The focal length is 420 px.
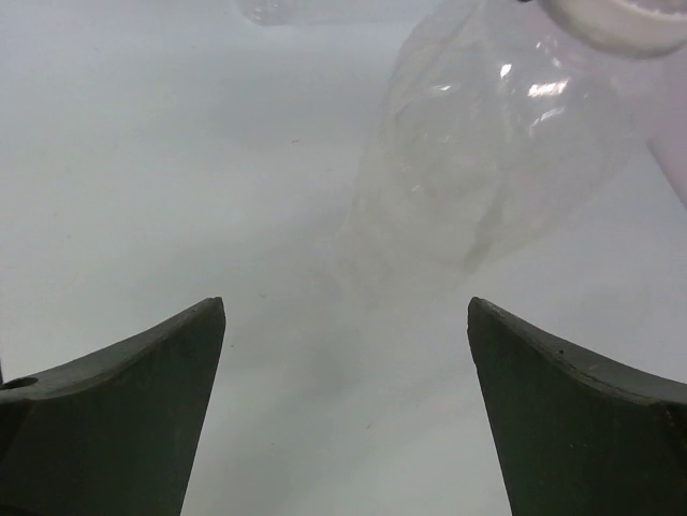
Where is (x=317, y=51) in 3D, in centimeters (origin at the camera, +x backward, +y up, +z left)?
(-42.4, 21.3, 3.2)

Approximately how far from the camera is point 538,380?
0.095 meters

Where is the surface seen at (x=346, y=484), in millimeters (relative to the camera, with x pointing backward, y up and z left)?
(-288, -154, 2)

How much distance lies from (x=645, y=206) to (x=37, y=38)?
2.104 ft

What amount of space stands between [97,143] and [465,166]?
33.3cm

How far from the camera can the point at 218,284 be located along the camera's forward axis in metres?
0.310

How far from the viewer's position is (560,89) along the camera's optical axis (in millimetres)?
527

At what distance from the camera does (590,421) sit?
0.245 feet

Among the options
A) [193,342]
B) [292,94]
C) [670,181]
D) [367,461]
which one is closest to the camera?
[193,342]

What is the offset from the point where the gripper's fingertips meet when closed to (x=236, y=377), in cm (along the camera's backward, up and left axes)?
(-14.1, -6.4, 7.6)

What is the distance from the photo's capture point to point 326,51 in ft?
1.405

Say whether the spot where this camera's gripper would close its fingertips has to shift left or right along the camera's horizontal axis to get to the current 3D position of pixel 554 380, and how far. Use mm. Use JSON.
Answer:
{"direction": "right", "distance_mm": 44}

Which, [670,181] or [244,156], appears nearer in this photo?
[244,156]

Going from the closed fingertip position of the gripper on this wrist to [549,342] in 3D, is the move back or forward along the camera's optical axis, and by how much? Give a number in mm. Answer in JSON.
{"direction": "back", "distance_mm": 48}

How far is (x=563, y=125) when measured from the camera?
505mm

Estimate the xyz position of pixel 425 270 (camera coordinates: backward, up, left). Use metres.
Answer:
(-0.370, -0.008, -0.068)

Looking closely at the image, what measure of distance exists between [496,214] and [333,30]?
258 mm

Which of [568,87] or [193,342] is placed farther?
[568,87]

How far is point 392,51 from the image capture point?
0.458 metres

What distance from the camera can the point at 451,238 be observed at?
15.41 inches

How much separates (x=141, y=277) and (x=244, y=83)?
201 mm

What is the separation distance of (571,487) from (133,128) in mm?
365

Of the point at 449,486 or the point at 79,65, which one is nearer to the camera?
the point at 449,486

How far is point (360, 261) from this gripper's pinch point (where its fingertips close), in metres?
0.205

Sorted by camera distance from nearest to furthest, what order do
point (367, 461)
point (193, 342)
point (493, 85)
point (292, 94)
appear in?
point (193, 342) → point (367, 461) → point (292, 94) → point (493, 85)

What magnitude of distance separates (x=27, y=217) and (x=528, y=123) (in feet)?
1.619

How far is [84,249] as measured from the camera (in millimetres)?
290
